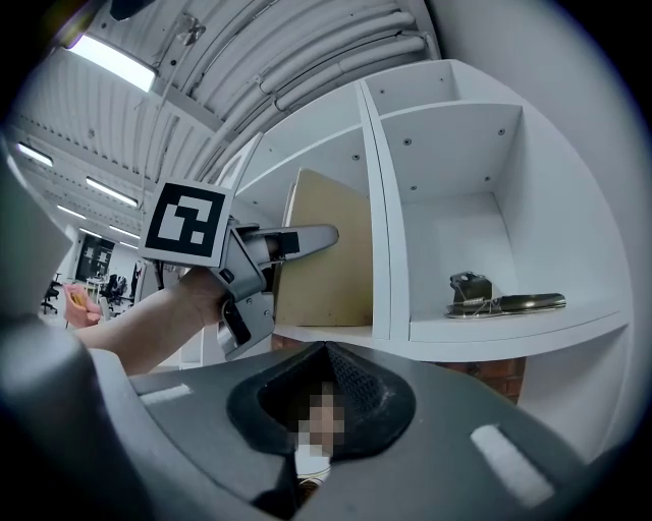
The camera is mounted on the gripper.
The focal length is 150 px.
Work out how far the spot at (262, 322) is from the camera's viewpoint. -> about 5.5 in
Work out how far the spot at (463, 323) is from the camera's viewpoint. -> about 3.5 in
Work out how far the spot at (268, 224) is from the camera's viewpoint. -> about 20.1 in
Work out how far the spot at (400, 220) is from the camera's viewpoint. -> about 5.4 in
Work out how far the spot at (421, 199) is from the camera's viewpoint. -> about 13.9 in
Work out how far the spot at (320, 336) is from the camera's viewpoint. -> about 5.8 in
